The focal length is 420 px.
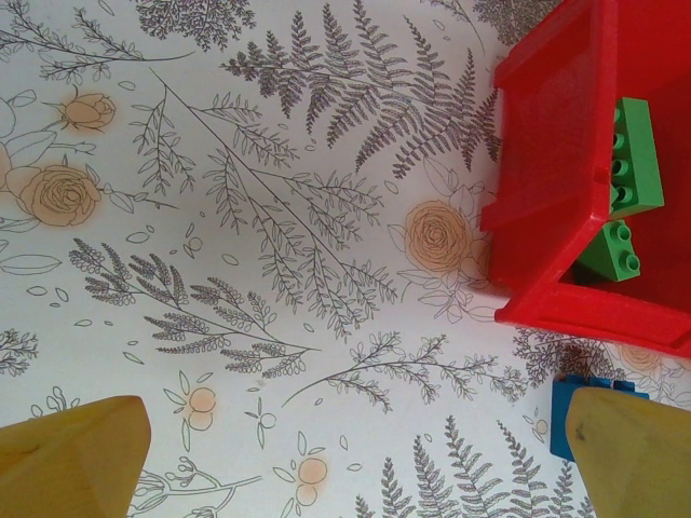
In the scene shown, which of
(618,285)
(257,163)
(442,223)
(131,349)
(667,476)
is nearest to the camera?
(667,476)

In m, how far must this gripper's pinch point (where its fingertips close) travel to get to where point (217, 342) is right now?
0.108

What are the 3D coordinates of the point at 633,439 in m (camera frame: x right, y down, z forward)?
(0.050, 0.031, 0.073)

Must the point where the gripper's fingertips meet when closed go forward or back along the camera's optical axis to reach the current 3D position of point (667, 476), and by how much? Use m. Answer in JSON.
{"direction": "back", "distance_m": 0.028}

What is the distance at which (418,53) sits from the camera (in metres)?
0.241

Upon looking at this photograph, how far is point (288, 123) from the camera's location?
21.0 cm

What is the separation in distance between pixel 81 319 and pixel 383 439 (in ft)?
0.467

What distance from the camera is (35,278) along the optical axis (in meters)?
0.167

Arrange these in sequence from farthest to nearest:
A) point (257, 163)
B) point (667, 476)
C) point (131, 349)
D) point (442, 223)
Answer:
point (442, 223)
point (257, 163)
point (131, 349)
point (667, 476)

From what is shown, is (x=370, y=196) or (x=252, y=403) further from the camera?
(x=370, y=196)

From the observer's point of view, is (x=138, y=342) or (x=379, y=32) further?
(x=379, y=32)

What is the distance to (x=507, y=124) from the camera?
247 millimetres

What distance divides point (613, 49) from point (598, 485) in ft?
0.562

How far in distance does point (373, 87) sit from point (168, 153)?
112 millimetres

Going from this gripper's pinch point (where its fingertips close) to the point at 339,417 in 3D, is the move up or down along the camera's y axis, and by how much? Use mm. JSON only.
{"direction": "down", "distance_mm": 38}

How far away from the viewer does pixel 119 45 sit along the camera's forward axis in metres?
0.192

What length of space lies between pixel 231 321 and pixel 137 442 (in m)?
0.096

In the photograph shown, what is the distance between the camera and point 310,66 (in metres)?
0.219

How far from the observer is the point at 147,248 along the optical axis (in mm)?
181

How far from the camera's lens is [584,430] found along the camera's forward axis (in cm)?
8.8

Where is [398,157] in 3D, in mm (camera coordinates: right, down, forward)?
(27, -55, 226)

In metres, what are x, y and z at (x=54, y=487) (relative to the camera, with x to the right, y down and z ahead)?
(-0.048, 0.037, 0.068)

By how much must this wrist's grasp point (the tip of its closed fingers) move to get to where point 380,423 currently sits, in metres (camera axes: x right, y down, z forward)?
(0.013, 0.043, 0.105)

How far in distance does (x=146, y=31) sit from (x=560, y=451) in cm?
29.6

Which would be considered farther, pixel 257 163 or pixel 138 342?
pixel 257 163

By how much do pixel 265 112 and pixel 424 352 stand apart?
5.66 inches

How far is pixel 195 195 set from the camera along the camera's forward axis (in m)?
0.191
